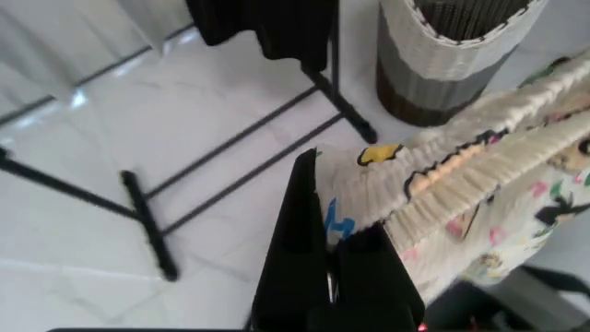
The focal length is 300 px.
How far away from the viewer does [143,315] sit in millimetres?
810

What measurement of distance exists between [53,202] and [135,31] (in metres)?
0.69

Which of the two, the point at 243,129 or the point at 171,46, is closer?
the point at 243,129

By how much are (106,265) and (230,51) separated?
33.48 inches

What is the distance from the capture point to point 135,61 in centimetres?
120.4

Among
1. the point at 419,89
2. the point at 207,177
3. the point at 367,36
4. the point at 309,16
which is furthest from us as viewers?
the point at 367,36

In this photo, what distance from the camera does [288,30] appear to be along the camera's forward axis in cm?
58.5

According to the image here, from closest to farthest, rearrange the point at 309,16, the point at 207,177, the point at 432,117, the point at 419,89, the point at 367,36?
the point at 309,16 < the point at 419,89 < the point at 432,117 < the point at 207,177 < the point at 367,36

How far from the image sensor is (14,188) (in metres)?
1.03

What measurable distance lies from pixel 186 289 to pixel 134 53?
95.2 cm

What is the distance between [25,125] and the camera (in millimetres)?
1140

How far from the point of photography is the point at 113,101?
1.14 meters

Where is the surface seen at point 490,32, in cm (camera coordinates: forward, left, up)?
(53.1, -35.6, 24.0)

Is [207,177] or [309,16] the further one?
[207,177]

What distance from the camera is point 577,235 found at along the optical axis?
732 millimetres

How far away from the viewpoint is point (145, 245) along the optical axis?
0.89 meters

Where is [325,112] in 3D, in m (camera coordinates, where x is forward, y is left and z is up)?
(0.991, -0.110, 0.179)

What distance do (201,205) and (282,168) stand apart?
272mm

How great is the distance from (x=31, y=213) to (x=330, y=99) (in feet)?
3.48

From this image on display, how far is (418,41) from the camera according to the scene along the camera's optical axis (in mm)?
569

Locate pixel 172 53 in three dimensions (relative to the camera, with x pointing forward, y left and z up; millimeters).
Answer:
(1204, 484, 458)

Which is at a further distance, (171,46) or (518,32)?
(171,46)

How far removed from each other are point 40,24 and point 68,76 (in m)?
0.20
